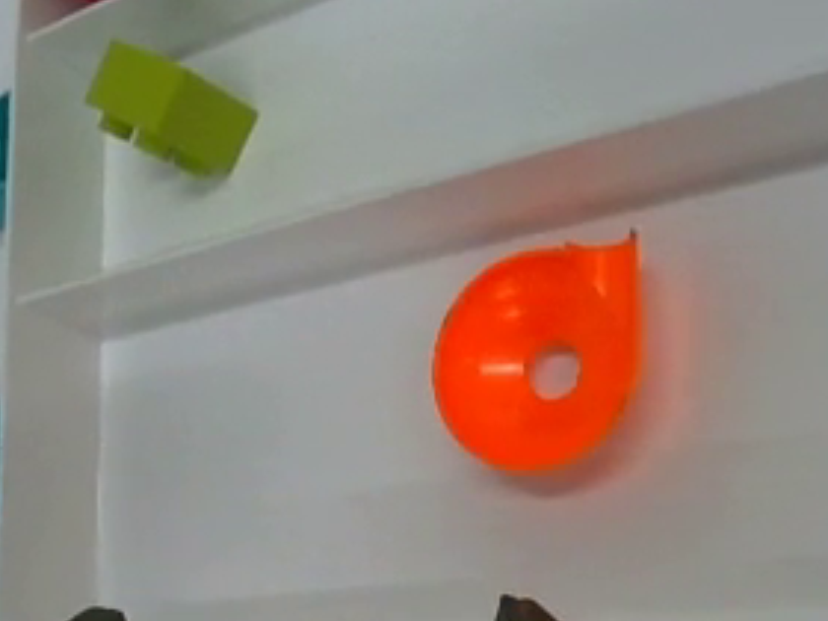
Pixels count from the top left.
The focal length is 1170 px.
Suppose the translucent orange round lego at 539,309 stays put and the lime green brick at 178,116 is blown away from it. Would the lime green brick at 178,116 drift to the right in the photo?
Answer:
no
If the gripper were lined up over the lime green brick at 178,116 but meant to reach the translucent orange round lego at 539,309, which way should it shift in the image, left or right?
Answer:
right
If you read the image row by row starting at the bottom edge, which of the lime green brick at 178,116 or the translucent orange round lego at 539,309 comes up first?
Answer:
the translucent orange round lego
